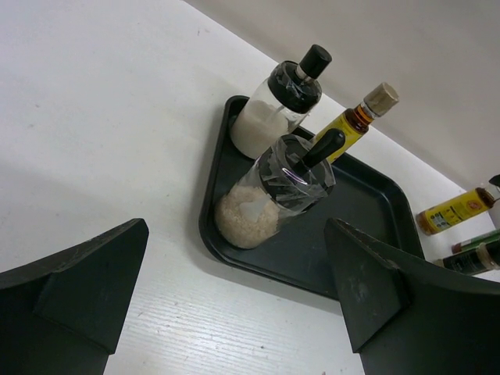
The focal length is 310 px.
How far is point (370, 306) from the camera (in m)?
0.096
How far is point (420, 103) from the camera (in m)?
0.609
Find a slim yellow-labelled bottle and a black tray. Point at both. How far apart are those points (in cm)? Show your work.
Slim yellow-labelled bottle: pixel (353, 121), depth ≈ 34.9 cm
Black tray: pixel (367, 199), depth ≈ 48.2 cm
Gap in the image plane ≈ 11.7 cm
Depth gap = 48.2 - 34.9 = 13.3 cm
Total distance = √(gap in the image plane² + depth gap²) = √(11.7² + 13.3²) = 17.7 cm
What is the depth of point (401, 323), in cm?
7.7
